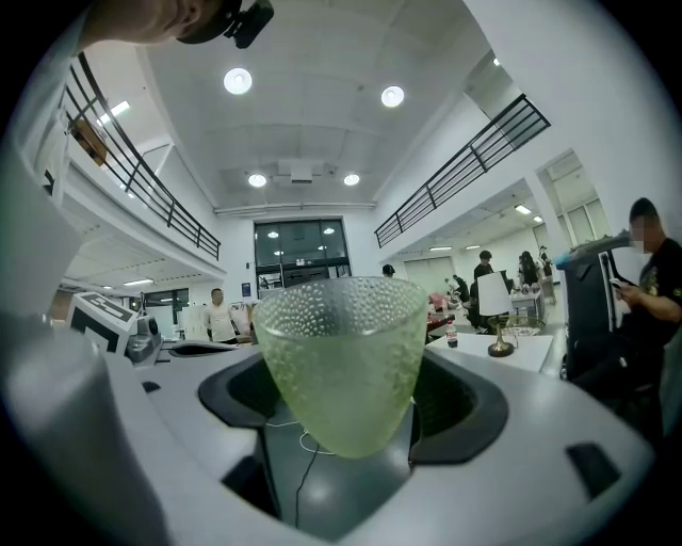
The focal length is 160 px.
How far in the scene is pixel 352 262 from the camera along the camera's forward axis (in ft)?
20.158

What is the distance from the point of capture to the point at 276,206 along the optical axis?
17.497 ft

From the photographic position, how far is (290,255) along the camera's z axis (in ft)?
19.028

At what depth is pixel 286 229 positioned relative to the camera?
5.957 metres

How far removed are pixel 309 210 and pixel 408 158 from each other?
3.947 meters

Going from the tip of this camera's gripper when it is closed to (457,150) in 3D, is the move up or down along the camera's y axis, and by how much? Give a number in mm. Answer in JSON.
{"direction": "up", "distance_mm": 2702}

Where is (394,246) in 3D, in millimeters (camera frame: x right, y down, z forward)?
(1716, -775, 5387)

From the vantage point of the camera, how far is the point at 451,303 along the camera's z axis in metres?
5.958

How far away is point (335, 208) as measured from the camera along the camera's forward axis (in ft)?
20.633

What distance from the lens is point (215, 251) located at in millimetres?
4616

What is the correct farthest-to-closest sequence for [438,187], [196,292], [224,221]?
1. [224,221]
2. [196,292]
3. [438,187]

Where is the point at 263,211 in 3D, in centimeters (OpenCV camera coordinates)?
(-299.1, -212.5, 538.7)

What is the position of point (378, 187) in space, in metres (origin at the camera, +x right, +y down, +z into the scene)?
(1.300, -3.161, 5.738)

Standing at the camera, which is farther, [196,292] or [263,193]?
[263,193]

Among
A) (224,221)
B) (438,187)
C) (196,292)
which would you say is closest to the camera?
(438,187)

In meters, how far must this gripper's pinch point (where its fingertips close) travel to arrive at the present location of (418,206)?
4.919

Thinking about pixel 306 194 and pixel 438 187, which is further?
pixel 306 194

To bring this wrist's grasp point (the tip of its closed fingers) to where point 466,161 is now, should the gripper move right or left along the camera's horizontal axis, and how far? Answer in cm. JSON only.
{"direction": "right", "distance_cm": 255.5}

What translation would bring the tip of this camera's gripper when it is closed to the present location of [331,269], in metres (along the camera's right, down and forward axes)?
(-0.487, -0.057, 5.967)

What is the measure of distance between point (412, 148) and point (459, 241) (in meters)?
3.781

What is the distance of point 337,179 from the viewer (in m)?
5.558

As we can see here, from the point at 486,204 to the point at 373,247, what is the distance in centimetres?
438.5

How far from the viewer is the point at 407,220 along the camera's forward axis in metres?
4.738

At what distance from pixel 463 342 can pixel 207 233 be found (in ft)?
20.010

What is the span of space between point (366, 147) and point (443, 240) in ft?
13.344

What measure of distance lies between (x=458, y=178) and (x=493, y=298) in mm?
3599

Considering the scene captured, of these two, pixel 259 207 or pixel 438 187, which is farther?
pixel 259 207
